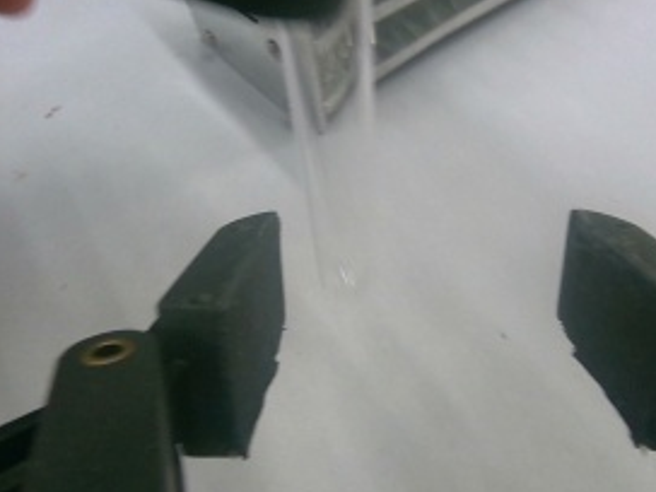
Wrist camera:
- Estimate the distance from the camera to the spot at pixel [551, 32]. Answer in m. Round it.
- The z-distance from the camera to the spot at pixel [551, 32] is 0.25 m.
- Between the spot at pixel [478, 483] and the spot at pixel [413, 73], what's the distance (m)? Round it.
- The straight-line distance between the spot at pixel [478, 483] and the spot at pixel [413, 73] is 0.18 m.
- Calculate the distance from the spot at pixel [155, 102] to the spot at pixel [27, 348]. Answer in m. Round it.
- The distance of the spot at pixel [155, 102] from the spot at pixel [27, 348] is about 0.13 m.
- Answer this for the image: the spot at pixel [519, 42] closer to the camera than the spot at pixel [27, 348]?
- no
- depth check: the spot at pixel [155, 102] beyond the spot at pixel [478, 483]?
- yes
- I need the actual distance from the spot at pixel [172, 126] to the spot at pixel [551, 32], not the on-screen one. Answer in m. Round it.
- The spot at pixel [172, 126] and the spot at pixel [551, 32] sit about 0.19 m from each other.
